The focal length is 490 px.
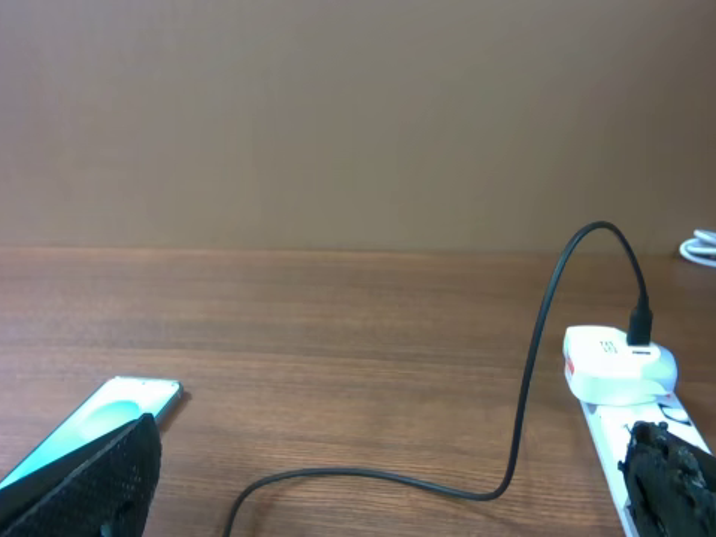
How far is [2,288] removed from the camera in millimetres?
606

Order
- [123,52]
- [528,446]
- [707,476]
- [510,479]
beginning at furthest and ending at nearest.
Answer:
1. [123,52]
2. [528,446]
3. [510,479]
4. [707,476]

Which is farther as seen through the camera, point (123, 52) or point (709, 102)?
point (123, 52)

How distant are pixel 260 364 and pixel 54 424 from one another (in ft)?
0.514

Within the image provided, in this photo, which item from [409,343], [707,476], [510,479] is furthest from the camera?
[409,343]

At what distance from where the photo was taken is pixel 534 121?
55.0cm

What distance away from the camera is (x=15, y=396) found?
415 millimetres

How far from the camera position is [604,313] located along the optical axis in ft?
1.549

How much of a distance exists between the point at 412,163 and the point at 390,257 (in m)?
0.123

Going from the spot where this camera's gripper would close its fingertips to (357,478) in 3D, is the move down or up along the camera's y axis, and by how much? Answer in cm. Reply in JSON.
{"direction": "down", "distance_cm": 10.2}

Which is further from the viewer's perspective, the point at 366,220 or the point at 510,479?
the point at 366,220

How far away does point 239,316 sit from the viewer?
513 millimetres

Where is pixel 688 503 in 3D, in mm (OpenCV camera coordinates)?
(52, 37, 72)

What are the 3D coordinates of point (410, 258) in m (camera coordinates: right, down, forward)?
(0.069, -0.013, 0.619)

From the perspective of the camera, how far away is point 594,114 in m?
0.537

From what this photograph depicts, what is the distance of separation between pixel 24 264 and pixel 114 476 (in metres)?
0.709

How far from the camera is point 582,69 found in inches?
20.41

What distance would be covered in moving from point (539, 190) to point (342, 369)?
344mm

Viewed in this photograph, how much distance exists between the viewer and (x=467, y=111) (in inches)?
21.91

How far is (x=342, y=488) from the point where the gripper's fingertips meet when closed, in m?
0.239

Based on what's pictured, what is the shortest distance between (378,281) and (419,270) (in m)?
0.056

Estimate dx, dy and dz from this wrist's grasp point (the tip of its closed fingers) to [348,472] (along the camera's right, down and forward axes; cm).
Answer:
(-1.3, 9.9, 22.3)

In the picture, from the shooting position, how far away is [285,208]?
646 millimetres

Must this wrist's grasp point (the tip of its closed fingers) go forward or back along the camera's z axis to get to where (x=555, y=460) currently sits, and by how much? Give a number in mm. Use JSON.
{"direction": "forward", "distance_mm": 219}

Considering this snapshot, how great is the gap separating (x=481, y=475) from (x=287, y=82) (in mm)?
470

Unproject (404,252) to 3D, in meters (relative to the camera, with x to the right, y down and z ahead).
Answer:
(0.064, -0.021, 0.640)

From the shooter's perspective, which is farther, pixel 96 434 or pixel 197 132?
pixel 197 132
